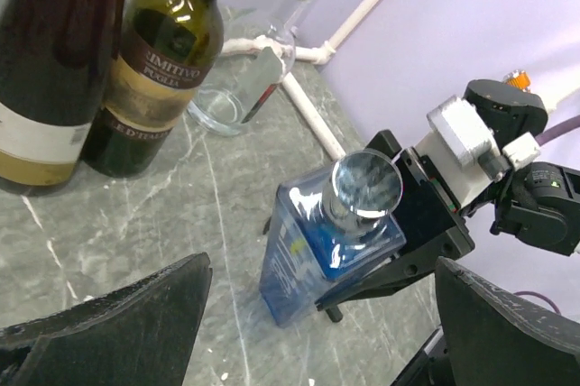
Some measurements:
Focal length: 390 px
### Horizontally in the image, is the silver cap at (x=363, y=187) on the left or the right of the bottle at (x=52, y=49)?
Right.

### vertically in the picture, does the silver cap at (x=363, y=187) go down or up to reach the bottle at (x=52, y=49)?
Up.

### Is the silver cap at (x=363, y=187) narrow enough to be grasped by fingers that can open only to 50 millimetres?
Yes.

